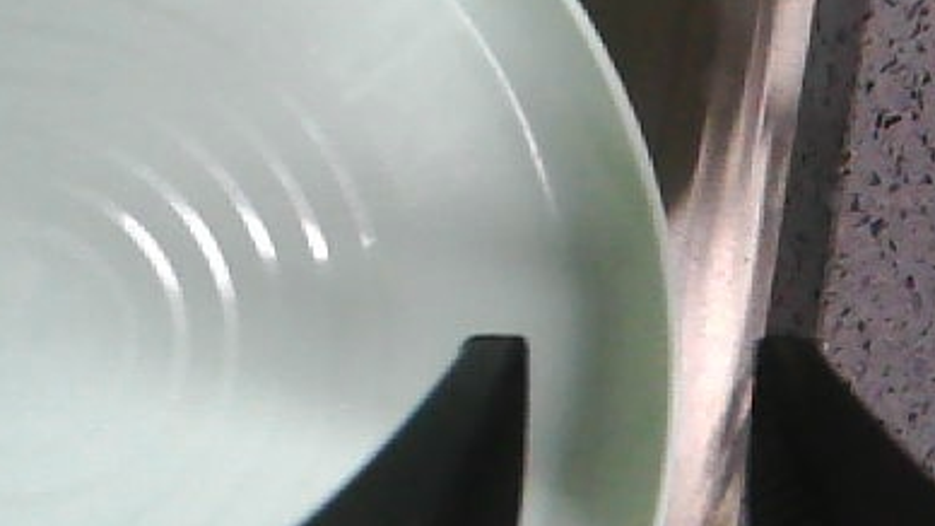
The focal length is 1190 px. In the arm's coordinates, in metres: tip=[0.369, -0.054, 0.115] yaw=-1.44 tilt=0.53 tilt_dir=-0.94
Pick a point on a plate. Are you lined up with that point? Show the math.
Plate: at (254, 117)
Going straight down, the gripper lands at: (464, 301)
Offset right in the picture ≈ -0.025 m
Offset up in the picture ≈ 0.024 m
Picture right, in the arm's axes = (cos(yaw), sin(yaw)) = (cos(-1.44), sin(-1.44)) = (0.130, -0.991)
Picture up, in the arm's axes = (-sin(yaw), cos(yaw)) = (0.991, 0.130)
Move = offset right × picture right + offset up × picture up = -0.025 × (0.130, -0.991) + 0.024 × (0.991, 0.130) = (0.021, 0.028) m
Goal = tip + move = (0.369, -0.054) + (0.021, 0.028) = (0.390, -0.026) m
Distance to move = √(0.021² + 0.028²) = 0.035 m
Lined up (within 0.02 m)? 0.035 ≥ 0.02, so no
